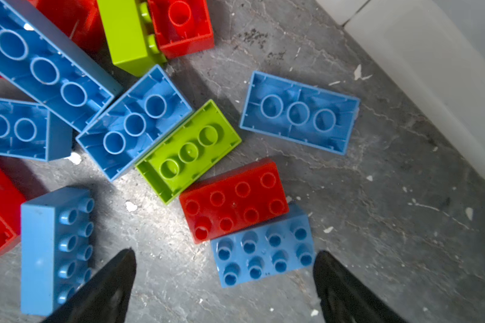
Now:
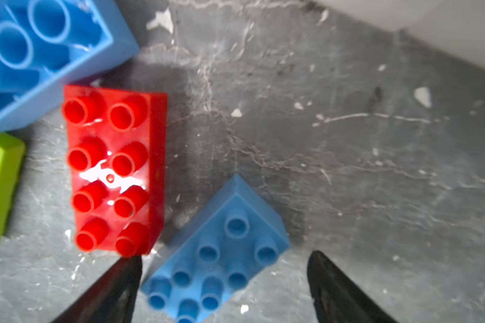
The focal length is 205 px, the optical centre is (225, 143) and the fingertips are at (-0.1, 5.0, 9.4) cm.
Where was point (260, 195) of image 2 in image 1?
[361, 233]
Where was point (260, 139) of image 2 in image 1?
[376, 199]
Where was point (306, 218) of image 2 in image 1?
[382, 260]
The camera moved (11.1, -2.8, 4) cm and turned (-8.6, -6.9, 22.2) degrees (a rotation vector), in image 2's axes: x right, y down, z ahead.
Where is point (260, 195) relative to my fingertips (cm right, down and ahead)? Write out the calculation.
Match in image 1: (361, 233)
Lens distortion: small
Corrected for the turn = (361, 233) rotated by (8.6, 6.9, -22.2) degrees = (414, 141)
Parallax in x = 414 - 260 = 154 px
Pixels from centre = 414 - 225 = 189 px
Depth = (focal length · move right - pixels from centre · move ahead) / parallax = (205 · 11.1 - 189 · 4) / 154 = (2275.5 - 756) / 154 = 1519.5 / 154 = 9.9 cm
Right of the camera = (x - centre x) · depth / focal length = (260 - 225) · 9.9 / 205 = 1.7 cm
Down from the camera = (y - centre y) · depth / focal length = (195 - 143) · 9.9 / 205 = 2.5 cm
From the fingertips = (right, down, depth) - fingertips = (1.7, 2.5, 9.9) - (-0.1, 5.0, 9.4) = (1.8, -2.5, 0.5) cm
Between the fingers? no
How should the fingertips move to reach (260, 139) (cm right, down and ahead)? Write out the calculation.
Match in image 1: (376, 199)
Lens distortion: small
Corrected for the turn = (376, 199) rotated by (8.6, 6.9, -22.2) degrees = (421, 100)
Parallax in x = 421 - 260 = 161 px
Pixels from centre = 421 - 225 = 196 px
Depth = (focal length · move right - pixels from centre · move ahead) / parallax = (205 · 11.1 - 196 · 4) / 161 = (2275.5 - 784) / 161 = 1491.5 / 161 = 9.3 cm
Right of the camera = (x - centre x) · depth / focal length = (260 - 225) · 9.3 / 205 = 1.6 cm
Down from the camera = (y - centre y) · depth / focal length = (139 - 143) · 9.3 / 205 = -0.2 cm
From the fingertips = (right, down, depth) - fingertips = (1.6, -0.2, 9.3) - (-0.1, 5.0, 9.4) = (1.7, -5.2, -0.1) cm
Between the fingers? no
